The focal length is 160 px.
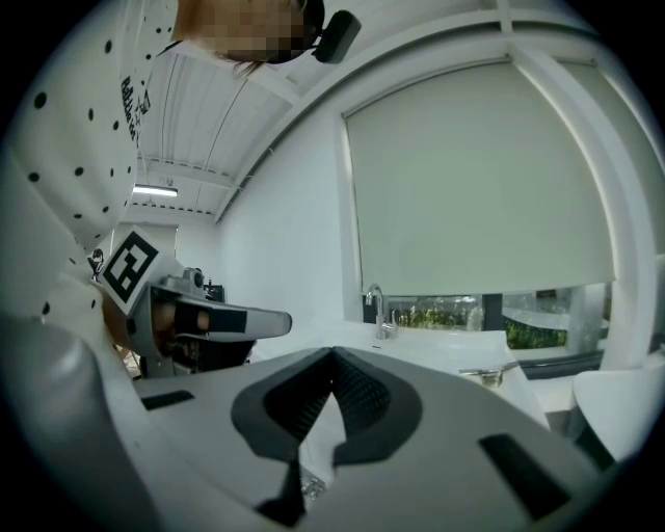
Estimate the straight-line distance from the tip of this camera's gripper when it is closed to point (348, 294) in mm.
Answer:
824

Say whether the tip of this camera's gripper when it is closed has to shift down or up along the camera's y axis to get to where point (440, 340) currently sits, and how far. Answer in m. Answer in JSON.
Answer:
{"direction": "down", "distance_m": 0.235}

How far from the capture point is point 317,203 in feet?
3.37

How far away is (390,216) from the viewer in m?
0.88

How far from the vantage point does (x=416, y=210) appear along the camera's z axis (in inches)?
30.59

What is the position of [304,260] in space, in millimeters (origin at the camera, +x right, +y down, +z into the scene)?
(-207, -59, 1093)

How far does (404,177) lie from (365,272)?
638 mm

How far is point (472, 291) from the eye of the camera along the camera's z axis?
1.965 ft

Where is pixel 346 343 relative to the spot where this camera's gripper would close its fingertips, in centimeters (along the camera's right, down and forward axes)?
(6.3, 29.0, 57.0)

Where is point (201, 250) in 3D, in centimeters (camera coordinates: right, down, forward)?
(-302.5, -40.3, 291.9)

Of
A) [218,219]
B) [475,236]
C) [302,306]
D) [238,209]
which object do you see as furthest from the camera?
[218,219]

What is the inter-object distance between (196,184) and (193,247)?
57.87 inches

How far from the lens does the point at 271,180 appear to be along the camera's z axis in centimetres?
150.8

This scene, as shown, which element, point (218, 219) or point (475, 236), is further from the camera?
point (218, 219)

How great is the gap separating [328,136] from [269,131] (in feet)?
2.81

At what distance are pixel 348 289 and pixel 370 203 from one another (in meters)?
0.57

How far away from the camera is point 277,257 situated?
133.2 cm

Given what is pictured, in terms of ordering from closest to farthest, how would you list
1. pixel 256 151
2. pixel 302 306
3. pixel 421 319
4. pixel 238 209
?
pixel 421 319 < pixel 302 306 < pixel 256 151 < pixel 238 209

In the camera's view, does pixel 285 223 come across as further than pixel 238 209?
No

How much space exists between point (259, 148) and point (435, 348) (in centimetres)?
239.7

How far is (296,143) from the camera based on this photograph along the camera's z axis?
1.25 m

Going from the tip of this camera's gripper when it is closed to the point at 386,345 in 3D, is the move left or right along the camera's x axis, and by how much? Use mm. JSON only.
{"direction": "right", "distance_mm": 225}

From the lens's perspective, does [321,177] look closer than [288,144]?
Yes

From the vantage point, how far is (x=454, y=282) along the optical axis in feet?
2.15

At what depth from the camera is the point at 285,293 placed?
125.1cm

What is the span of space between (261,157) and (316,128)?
42.91 inches

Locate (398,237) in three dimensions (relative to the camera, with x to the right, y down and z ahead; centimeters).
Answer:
(36.6, -17.8, 84.6)
